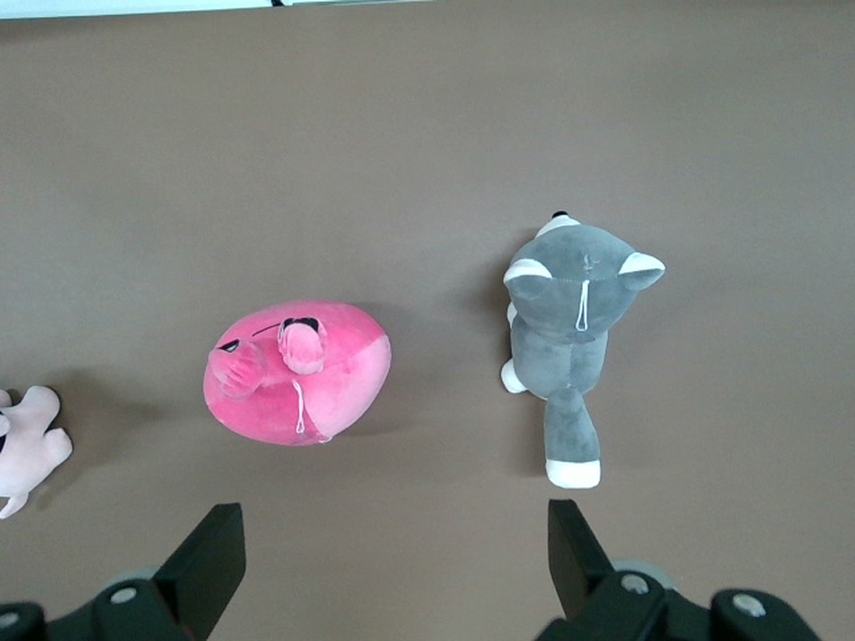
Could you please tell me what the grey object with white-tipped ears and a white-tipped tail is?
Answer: It is a plush toy animal, lying face down.
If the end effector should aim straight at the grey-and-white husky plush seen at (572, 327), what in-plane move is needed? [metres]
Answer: 0.143 right, then 0.019 up
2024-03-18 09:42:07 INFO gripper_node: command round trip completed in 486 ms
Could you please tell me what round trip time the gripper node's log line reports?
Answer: The log line reports a round trip time of 486 ms.
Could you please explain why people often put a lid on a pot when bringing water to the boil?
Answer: A lid traps heat and steam, so the water boils faster and uses less energy.
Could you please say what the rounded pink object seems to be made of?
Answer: It seems to be made of soft, plush fabric with stuffing inside.
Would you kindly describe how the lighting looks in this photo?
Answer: The lighting is soft and fairly even, with faint shadows beside the objects.
